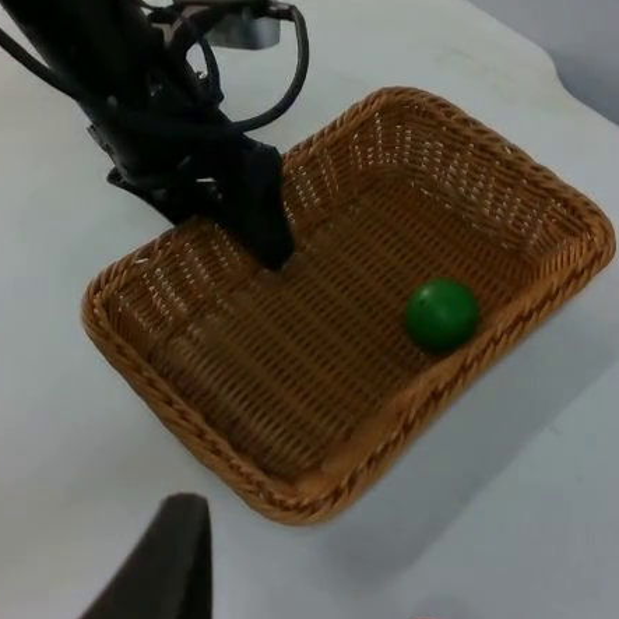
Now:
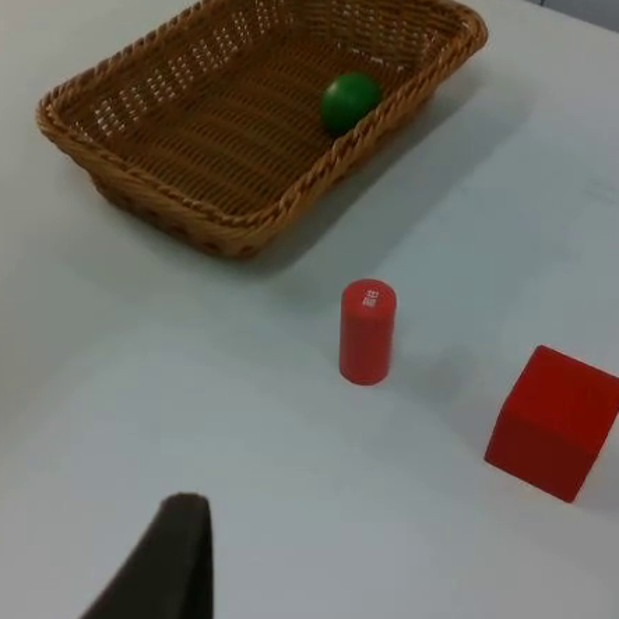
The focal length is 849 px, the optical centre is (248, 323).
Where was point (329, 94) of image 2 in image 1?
[417, 300]
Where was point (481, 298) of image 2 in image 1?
[559, 599]
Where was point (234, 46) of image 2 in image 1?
[317, 198]
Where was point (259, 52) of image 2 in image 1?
[345, 199]
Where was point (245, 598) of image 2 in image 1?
out of view
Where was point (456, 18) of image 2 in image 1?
[579, 218]
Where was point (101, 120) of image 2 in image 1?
[156, 298]
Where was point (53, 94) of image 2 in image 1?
[105, 277]
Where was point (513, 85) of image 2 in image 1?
out of view
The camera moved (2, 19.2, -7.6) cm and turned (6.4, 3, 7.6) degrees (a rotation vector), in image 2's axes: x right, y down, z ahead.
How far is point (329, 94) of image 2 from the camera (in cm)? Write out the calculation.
Match in image 1: (417, 300)
Lens distortion: small
Corrected for the turn = (417, 300) rotated by (-6.4, -3, -7.6) degrees = (373, 375)
Disparity in y = 375 - 94 = 281 px
Pixels from centre = 375 - 323 = 52 px
Depth = (focal length * move down - pixels from centre * move ahead) / disparity = (849 * 19.2 - 52 * (-7.6)) / 281 = (16300.8 - (-395.2)) / 281 = 16696 / 281 = 59.4 cm
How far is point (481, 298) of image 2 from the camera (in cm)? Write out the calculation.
Match in image 1: (559, 599)
Lens distortion: small
Corrected for the turn = (559, 599) rotated by (-6.4, -3, -7.6) degrees = (562, 659)
Disparity in y = 659 - 298 = 361 px
Pixels from centre = 659 - 323 = 336 px
Depth = (focal length * move down - pixels from centre * move ahead) / disparity = (849 * 19.2 - 336 * (-7.6)) / 361 = (16300.8 - (-2553.6)) / 361 = 18854.4 / 361 = 52.2 cm
